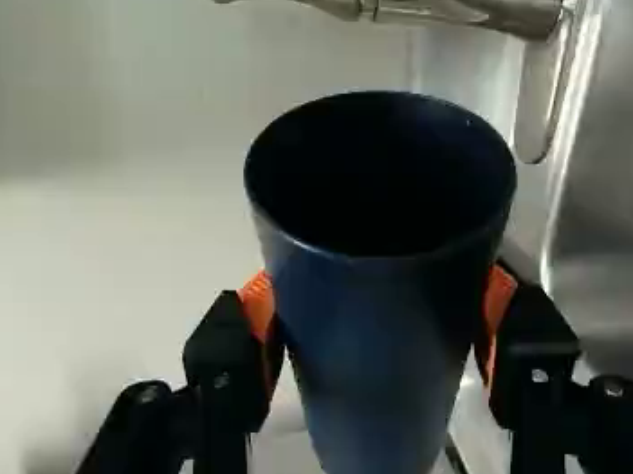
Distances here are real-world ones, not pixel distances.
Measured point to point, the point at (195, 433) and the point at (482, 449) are 45 centimeters apart.
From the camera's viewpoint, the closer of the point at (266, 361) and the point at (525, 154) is the point at (266, 361).
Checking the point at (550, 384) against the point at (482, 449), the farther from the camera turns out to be the point at (482, 449).
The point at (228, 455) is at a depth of 11 centimeters.
